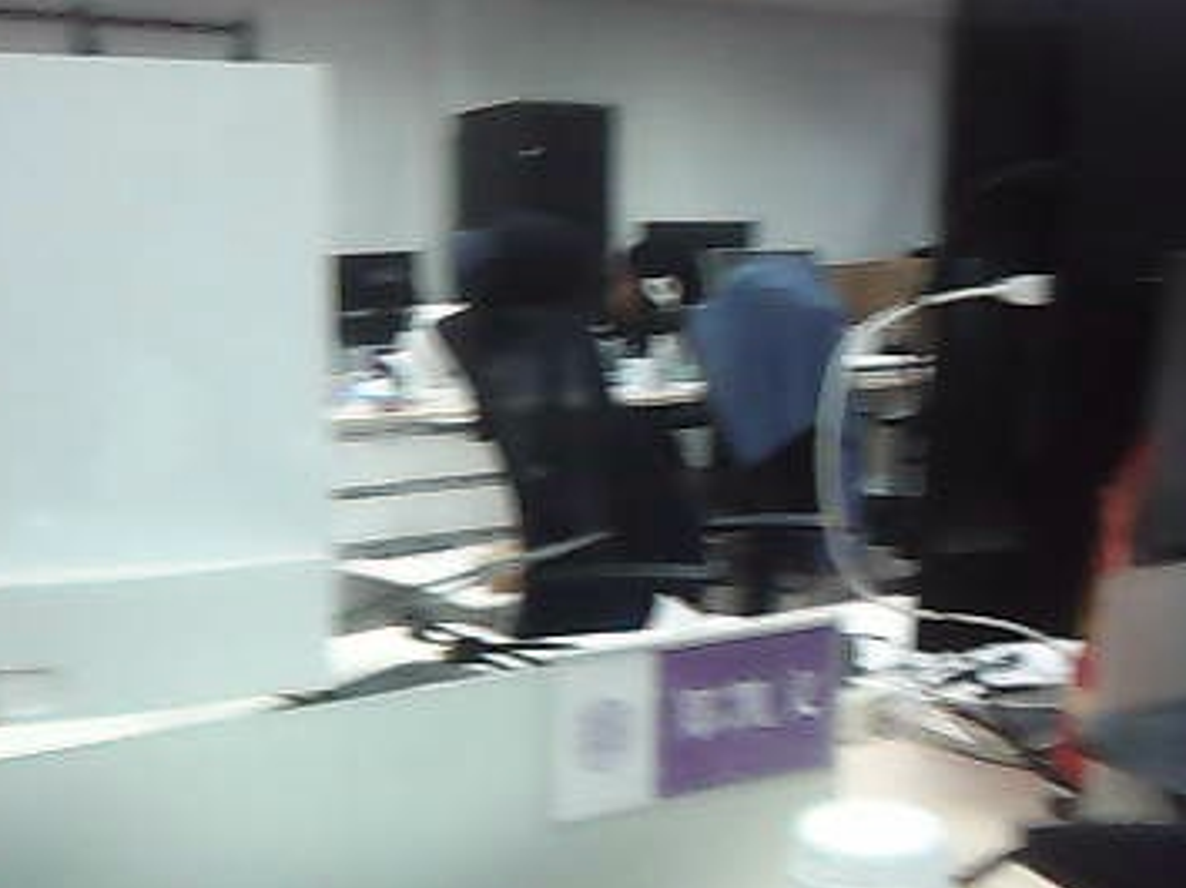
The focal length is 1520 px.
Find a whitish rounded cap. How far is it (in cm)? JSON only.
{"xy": [876, 859], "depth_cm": 40.1}
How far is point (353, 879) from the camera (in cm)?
70.0
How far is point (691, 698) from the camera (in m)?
0.765
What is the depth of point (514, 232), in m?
2.324
